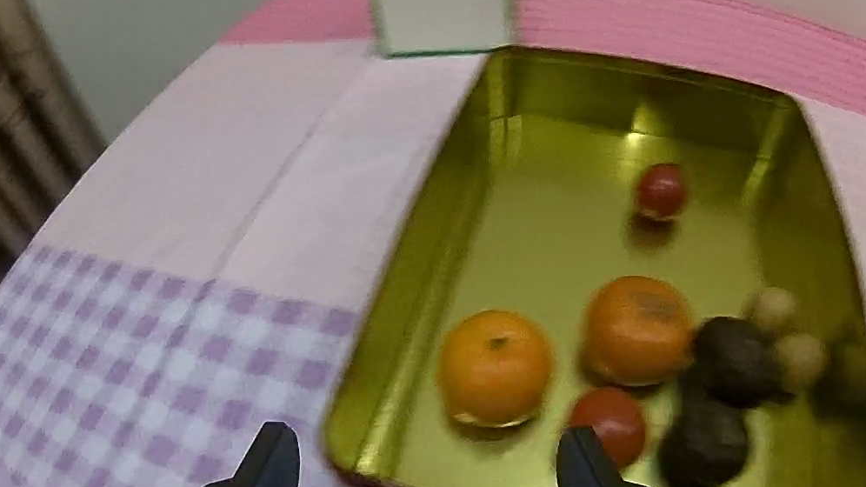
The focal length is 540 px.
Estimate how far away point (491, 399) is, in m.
0.174
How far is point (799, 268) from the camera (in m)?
0.215
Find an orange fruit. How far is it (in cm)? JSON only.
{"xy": [497, 357], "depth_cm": 17.5}
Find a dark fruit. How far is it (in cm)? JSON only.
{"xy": [734, 357], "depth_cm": 16.6}
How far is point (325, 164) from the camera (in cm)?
30.1
